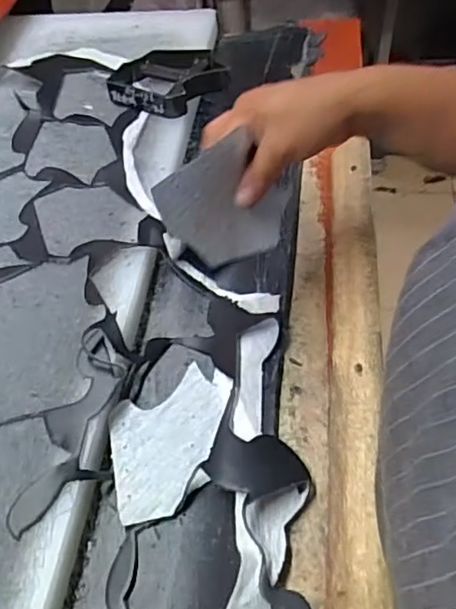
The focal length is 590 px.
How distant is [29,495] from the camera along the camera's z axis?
0.450 m

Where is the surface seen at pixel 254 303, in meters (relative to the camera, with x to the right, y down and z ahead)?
(0.025, -0.002, 0.552)

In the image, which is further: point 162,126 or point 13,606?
point 162,126

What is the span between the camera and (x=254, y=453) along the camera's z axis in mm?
467

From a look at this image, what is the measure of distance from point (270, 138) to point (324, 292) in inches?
7.21

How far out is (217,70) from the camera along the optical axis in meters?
0.717

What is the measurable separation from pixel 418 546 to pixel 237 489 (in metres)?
0.207

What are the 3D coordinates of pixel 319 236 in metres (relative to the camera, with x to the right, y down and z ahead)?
(0.095, -0.071, 0.606)

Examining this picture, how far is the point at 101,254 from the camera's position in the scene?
0.588 metres

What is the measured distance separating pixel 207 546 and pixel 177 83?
21.08 inches

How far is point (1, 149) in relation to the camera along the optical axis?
2.299ft

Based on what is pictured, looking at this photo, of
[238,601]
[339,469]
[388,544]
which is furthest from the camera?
[339,469]

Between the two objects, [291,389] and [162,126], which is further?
[162,126]

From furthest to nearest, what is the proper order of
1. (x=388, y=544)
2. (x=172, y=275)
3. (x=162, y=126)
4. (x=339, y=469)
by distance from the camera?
(x=162, y=126)
(x=172, y=275)
(x=339, y=469)
(x=388, y=544)

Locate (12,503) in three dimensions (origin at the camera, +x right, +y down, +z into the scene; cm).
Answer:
(-16.3, 15.0, 44.9)

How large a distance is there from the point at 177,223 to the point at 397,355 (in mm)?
194

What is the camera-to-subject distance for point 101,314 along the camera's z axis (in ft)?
1.778

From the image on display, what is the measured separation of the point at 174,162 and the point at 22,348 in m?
0.277

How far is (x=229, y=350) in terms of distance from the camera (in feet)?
1.768

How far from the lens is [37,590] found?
1.375 ft

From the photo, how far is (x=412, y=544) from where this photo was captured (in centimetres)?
25.7

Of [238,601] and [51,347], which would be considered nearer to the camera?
[238,601]

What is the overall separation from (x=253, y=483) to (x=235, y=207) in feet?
0.680
